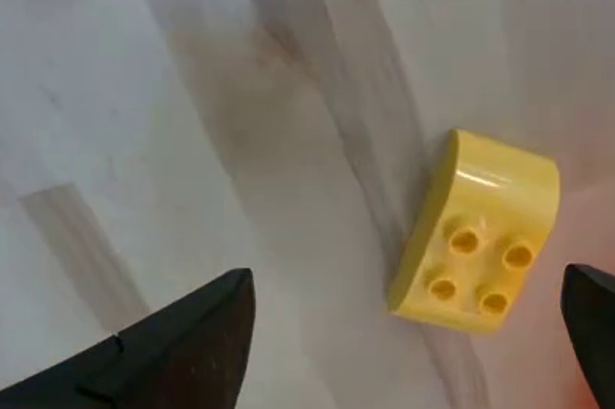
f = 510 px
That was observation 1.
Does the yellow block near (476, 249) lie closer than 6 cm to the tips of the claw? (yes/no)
Yes
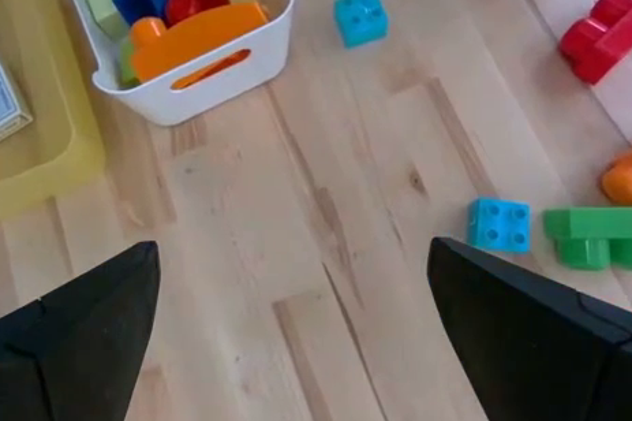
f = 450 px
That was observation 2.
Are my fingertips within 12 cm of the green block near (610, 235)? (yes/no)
No
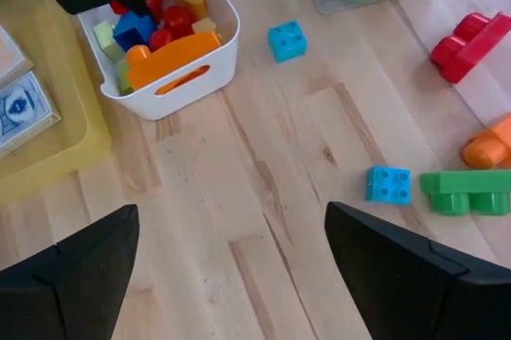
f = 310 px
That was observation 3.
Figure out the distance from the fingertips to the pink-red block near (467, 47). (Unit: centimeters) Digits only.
31.6
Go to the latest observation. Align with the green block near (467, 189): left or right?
right
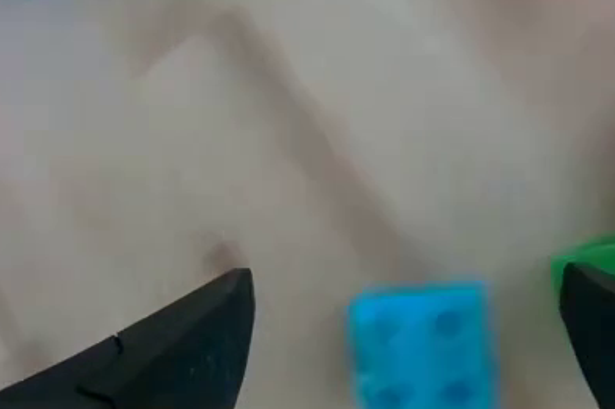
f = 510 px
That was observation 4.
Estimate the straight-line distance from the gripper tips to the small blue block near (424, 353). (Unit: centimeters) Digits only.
1.2
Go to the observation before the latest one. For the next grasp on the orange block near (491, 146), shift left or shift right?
right
